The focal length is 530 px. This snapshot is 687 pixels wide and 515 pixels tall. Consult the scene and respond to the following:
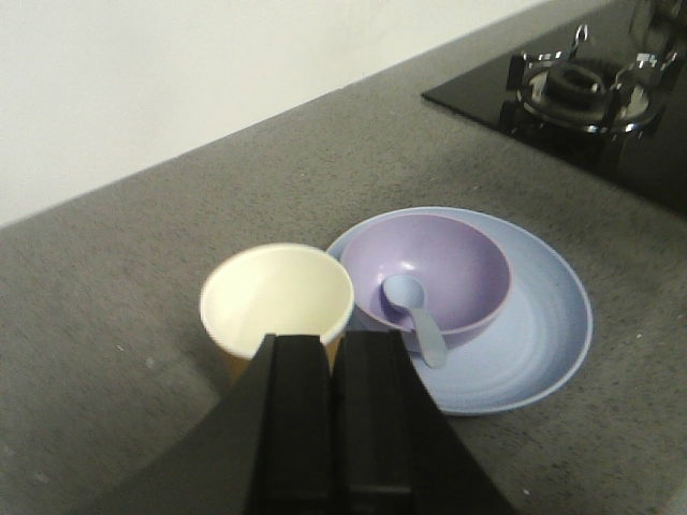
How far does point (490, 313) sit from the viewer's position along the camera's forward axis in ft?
1.303

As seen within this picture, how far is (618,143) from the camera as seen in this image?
64.7cm

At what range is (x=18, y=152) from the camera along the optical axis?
1.798 ft

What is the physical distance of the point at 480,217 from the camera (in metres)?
0.515

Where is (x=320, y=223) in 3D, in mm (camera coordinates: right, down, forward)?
(-11, -13, 561)

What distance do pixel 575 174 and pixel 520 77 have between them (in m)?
0.176

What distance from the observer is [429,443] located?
8.3 centimetres

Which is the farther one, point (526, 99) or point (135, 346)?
point (526, 99)

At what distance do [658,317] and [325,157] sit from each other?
38.7 centimetres

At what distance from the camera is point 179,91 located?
0.630 metres

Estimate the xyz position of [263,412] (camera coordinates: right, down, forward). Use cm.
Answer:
(-1.1, 2.9, 8.7)

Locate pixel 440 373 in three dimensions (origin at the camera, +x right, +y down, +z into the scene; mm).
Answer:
(84, 106, 407)

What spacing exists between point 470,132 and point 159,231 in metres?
0.404

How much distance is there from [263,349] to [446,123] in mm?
644

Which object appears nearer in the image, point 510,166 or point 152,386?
point 152,386

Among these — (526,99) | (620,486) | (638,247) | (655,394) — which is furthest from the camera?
(526,99)

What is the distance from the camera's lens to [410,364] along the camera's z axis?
103mm

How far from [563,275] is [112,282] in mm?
410

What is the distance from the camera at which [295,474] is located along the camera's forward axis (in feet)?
0.258

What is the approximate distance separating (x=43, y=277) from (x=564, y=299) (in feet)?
1.568

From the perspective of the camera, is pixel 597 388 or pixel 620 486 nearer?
pixel 620 486

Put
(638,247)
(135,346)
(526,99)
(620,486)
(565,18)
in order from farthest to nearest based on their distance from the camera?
1. (565,18)
2. (526,99)
3. (638,247)
4. (135,346)
5. (620,486)

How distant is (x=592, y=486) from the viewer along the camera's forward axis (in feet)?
1.140
